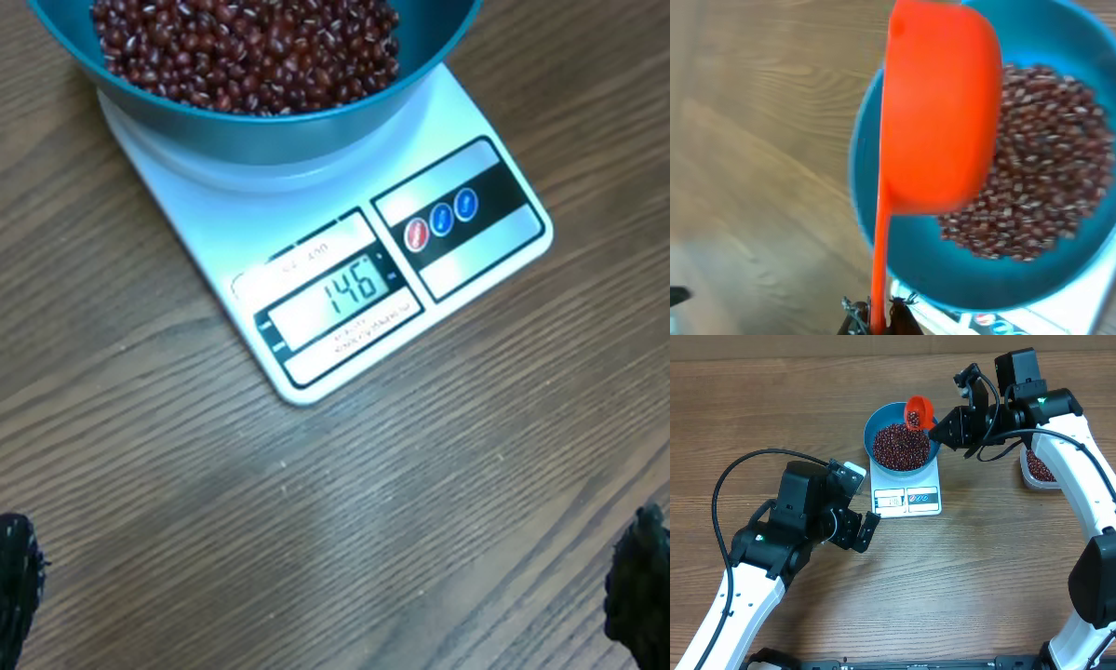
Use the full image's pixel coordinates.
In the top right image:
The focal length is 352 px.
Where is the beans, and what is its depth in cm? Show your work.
Location: (1044, 162)
Edges: (998, 259), (1077, 80)
Span in the image = √((1077 - 998)² + (259 - 80)²) = 196 px
Actual span ≈ 11.4 cm
Depth = focal length · actual span / span in the image = 352 · 11.4 / 196 = 20.5 cm
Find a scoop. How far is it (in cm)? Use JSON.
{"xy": [941, 119], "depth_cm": 8.4}
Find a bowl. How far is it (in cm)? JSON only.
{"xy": [1092, 43], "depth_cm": 15.9}
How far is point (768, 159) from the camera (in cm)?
51.2
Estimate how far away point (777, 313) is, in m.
0.47
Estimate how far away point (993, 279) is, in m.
0.21
